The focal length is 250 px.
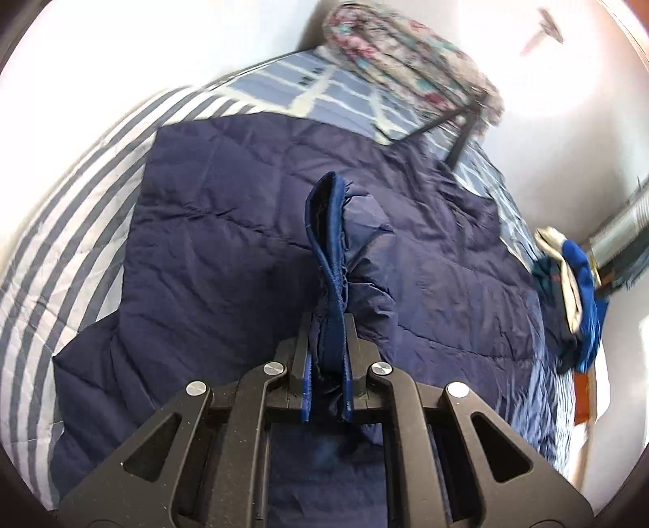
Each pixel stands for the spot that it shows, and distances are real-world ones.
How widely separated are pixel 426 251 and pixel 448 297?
0.049 m

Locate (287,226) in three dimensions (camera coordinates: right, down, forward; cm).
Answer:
(-2.4, -2.1, 16.5)

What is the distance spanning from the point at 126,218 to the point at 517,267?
0.501 m

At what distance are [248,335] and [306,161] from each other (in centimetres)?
15.4

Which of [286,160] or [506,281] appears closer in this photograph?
[286,160]

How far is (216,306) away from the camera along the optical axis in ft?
0.387

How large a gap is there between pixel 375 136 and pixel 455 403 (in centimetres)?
44.1

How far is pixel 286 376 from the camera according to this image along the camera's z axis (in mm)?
73

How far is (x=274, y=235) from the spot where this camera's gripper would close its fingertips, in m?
0.064

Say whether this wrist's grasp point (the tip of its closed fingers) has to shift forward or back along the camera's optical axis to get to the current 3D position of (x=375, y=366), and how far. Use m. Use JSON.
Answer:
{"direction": "back", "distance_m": 0.056}

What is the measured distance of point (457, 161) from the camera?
0.351 m

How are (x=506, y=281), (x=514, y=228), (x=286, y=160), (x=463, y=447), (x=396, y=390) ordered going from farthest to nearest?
(x=514, y=228), (x=506, y=281), (x=286, y=160), (x=396, y=390), (x=463, y=447)

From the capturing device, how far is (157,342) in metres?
0.092

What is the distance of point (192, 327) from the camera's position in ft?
0.347

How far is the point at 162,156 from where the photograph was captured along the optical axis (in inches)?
5.80

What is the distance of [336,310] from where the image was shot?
0.330ft

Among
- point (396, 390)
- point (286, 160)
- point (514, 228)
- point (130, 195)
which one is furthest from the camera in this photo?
point (514, 228)

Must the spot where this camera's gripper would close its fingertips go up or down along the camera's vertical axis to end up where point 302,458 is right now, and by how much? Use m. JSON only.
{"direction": "down", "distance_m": 0.064}

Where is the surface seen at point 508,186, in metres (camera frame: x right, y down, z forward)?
(1.299, -0.507, 1.353)

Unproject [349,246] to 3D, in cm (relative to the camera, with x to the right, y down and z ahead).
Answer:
(1.4, -0.6, 13.3)

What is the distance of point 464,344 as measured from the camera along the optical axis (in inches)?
7.35

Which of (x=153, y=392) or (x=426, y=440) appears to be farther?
(x=153, y=392)

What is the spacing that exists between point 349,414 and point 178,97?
0.337 metres

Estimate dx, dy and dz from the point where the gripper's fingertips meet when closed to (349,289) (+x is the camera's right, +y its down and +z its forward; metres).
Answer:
(0.013, -0.020, -0.008)

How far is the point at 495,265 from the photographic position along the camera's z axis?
291 mm

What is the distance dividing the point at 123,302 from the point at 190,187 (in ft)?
0.287

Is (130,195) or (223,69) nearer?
(130,195)
